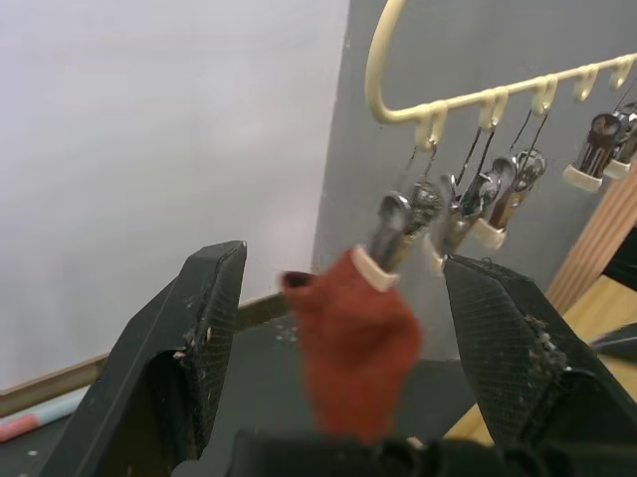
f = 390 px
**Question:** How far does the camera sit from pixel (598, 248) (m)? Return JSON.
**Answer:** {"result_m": 0.580}

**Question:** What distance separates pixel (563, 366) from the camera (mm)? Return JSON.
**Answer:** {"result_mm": 62}

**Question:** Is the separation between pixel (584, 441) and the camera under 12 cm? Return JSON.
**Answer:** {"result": true}

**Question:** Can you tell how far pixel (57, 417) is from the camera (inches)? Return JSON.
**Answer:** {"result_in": 32.4}

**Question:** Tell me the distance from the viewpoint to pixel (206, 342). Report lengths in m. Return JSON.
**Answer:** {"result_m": 0.068}

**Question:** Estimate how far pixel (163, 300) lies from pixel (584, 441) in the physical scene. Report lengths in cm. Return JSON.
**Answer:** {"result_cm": 7.5}

